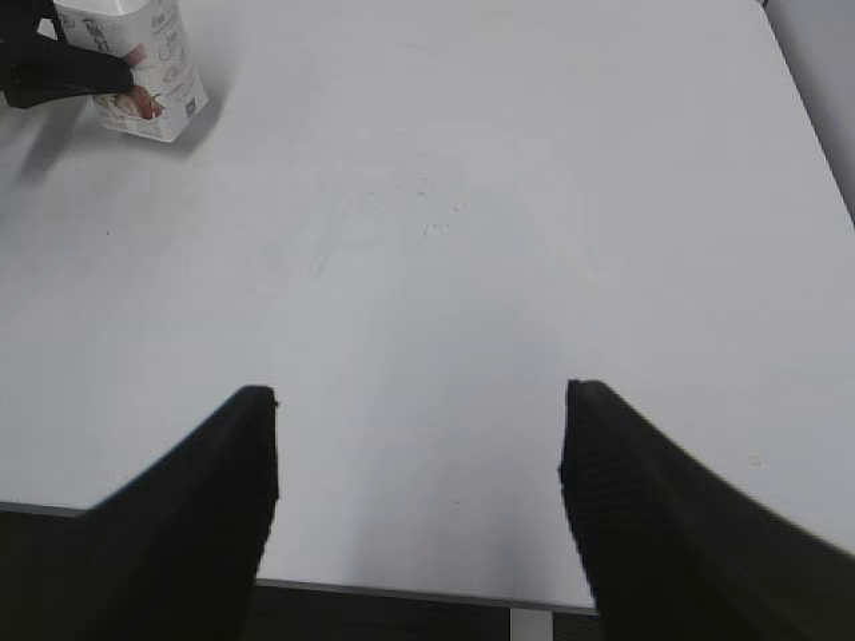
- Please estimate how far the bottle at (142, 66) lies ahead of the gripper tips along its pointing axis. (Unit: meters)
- Something like 0.33m.
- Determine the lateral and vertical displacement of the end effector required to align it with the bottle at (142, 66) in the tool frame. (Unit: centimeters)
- It's 17cm to the left and 3cm up.
